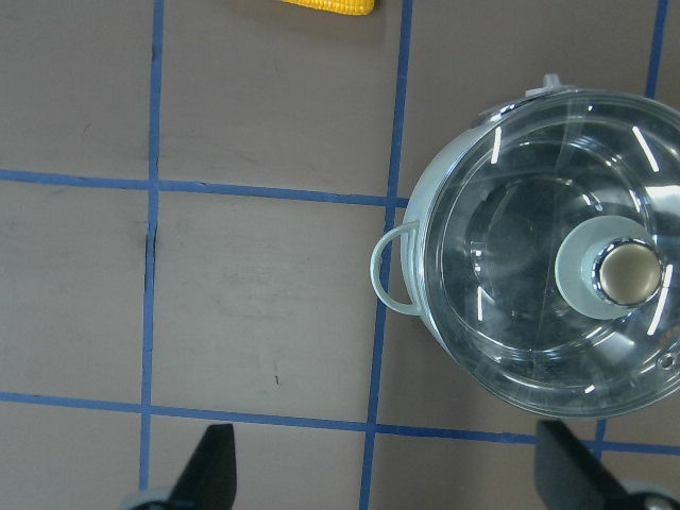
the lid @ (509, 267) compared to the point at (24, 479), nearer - the lid @ (509, 267)
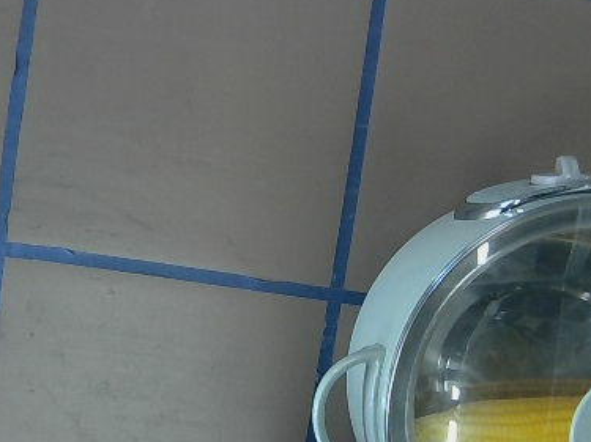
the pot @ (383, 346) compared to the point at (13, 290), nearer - the pot @ (383, 346)
